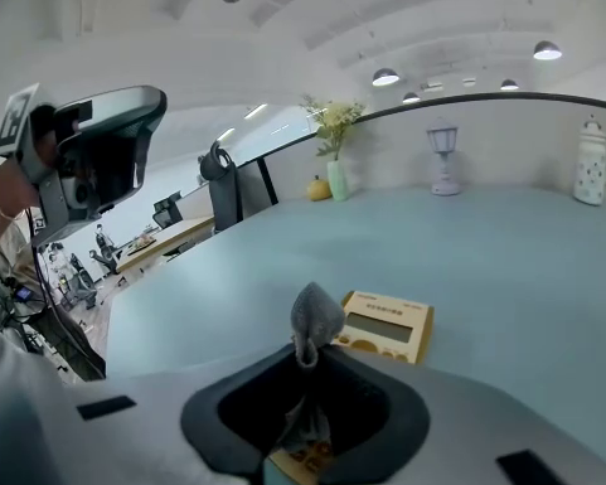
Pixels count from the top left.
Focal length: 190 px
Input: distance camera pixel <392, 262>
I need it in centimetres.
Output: The range from the camera to pixel <392, 262> is 23.9 centimeters.
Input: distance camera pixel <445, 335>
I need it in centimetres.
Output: The range from the camera to pixel <445, 335> is 12.6 centimeters.
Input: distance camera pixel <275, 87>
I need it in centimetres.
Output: The range from the camera to pixel <275, 87> is 277.8 centimeters.
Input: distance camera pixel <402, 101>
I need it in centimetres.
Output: The range from the camera to pixel <402, 101> is 430.0 centimeters.
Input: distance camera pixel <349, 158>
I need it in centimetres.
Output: The range from the camera to pixel <349, 158> is 64.1 centimeters.
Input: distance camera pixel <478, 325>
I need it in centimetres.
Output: The range from the camera to pixel <478, 325> is 11.8 centimeters.
